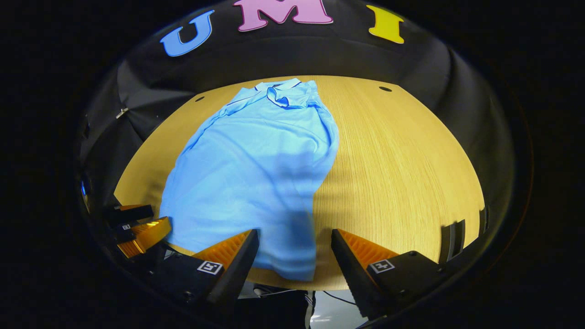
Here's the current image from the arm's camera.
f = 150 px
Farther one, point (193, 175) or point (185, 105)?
point (185, 105)
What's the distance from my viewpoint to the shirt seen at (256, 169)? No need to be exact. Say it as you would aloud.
twenty-one centimetres
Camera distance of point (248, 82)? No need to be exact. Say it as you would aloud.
fifty-nine centimetres
